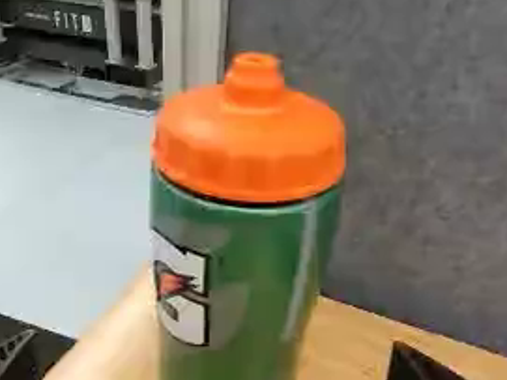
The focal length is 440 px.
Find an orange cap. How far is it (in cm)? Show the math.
Pixel: (246, 137)
Edges: (156, 128), (343, 128)
Apparent size = 343 - 156 = 187 px
Actual size ≈ 6.2 cm
Distance from the camera = focal length * actual size / apparent size = 440 * 6.2 / 187 = 14.6 cm
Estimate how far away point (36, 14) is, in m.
2.401
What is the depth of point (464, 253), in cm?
33.5
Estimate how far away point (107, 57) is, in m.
2.365
